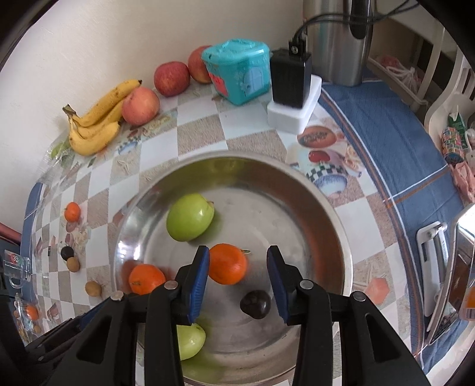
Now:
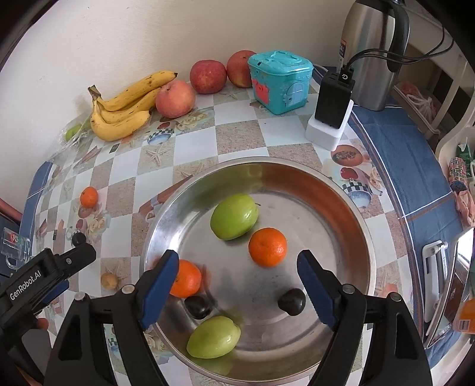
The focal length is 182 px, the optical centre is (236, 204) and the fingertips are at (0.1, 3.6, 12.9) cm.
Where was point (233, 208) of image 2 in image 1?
[185, 208]
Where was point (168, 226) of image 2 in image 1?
[133, 233]
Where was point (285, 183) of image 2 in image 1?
[243, 176]
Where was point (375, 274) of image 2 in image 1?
[351, 268]
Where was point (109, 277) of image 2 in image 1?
[90, 286]
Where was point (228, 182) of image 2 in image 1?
[186, 182]
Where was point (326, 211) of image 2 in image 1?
[289, 201]
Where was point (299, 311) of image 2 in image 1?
[263, 313]
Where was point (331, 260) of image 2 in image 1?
[300, 256]
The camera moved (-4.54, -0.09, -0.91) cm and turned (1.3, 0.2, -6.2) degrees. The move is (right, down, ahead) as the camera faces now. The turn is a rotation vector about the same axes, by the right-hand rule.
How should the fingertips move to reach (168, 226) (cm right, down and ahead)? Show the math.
Match in image 1: (133, 233)
Lens distortion: too large to triangulate
Depth by eye: about 18.5 cm
Right of the camera: about -7.3 cm
Down from the camera: about 2.4 cm
From the fingertips = (right, down, depth) - fingertips = (-7.3, 2.4, 18.5) - (0.1, 3.6, 12.9) = (-7.4, -1.2, 5.6) cm
Would the fingertips close on that exact spot? no
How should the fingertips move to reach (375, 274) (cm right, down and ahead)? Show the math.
Match in image 1: (351, 268)
Lens distortion: too large to triangulate
Depth by eye: about 12.2 cm
Right of the camera: about 12.7 cm
Down from the camera: about 6.5 cm
From the fingertips = (right, down, depth) - fingertips = (12.7, 6.5, 12.2) - (0.1, 3.6, 12.9) = (12.6, 2.9, -0.7) cm
Would the fingertips close on that exact spot? no
